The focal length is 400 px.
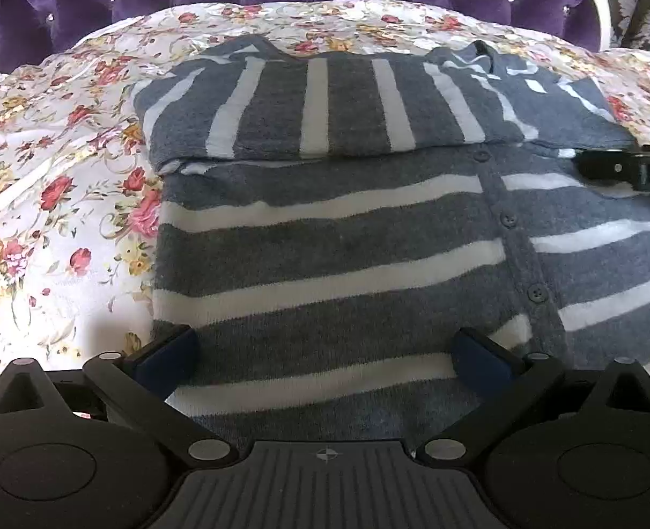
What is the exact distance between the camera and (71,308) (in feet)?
0.479

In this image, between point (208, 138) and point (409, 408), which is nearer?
point (409, 408)

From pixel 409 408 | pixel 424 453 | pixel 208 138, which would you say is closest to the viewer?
pixel 424 453

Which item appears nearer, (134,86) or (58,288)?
(58,288)

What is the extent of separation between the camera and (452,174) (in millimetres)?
183

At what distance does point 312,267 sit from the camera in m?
0.153

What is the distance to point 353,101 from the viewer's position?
0.206m

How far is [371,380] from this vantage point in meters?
0.130

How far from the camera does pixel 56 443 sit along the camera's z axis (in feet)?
0.180

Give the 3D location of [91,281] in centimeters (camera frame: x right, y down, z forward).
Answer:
(-10.1, 0.9, 15.2)

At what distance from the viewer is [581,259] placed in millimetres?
157

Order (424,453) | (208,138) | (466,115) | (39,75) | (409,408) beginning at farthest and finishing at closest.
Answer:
(39,75), (466,115), (208,138), (409,408), (424,453)

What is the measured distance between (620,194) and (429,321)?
0.523 feet

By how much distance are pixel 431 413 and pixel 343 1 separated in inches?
18.39

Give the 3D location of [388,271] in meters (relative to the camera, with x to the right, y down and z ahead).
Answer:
(0.024, 0.003, 0.153)

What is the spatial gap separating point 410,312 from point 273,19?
39.1 centimetres

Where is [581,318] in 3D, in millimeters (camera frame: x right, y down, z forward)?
(105, 24, 139)

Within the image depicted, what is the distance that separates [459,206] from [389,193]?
0.107 feet

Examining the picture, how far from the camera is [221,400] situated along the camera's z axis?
0.408ft

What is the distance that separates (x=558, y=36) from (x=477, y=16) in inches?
5.57

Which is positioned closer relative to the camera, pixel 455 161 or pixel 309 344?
pixel 309 344

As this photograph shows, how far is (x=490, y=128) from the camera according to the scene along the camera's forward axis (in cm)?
19.6

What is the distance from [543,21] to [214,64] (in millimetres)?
481
